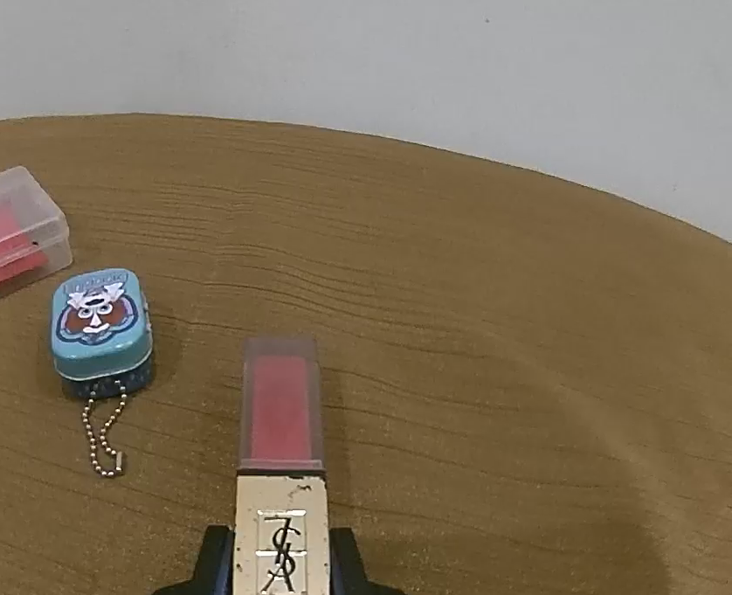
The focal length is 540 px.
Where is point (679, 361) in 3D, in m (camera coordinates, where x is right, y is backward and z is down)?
(0.140, -0.212, 0.022)

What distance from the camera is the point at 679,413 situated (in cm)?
18.7

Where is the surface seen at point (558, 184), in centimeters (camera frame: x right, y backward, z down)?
(12.0, -31.9, -7.2)

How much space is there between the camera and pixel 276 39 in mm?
319

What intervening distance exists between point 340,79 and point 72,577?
0.314 metres

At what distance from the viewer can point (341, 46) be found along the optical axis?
0.320 metres

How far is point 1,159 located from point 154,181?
0.398ft

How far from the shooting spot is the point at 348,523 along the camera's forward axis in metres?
0.135

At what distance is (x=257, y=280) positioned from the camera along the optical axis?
206 mm

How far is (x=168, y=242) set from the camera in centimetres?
21.8

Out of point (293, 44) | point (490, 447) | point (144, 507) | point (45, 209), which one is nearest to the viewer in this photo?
point (144, 507)

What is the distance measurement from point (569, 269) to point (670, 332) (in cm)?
5.7

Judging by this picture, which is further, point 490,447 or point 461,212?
point 461,212

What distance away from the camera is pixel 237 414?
0.158 metres

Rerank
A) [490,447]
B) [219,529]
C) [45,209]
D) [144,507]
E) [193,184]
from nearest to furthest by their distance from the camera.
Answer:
[219,529], [144,507], [490,447], [45,209], [193,184]

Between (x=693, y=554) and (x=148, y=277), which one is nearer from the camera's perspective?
(x=693, y=554)

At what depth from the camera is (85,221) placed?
22.5 cm

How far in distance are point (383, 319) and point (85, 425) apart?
108 mm

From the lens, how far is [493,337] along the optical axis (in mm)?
199

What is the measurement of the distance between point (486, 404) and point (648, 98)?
0.269 meters

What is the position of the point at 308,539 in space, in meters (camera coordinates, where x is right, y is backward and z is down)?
(-0.011, -0.106, 0.051)

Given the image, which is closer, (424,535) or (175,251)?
(424,535)

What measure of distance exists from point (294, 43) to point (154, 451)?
273 millimetres
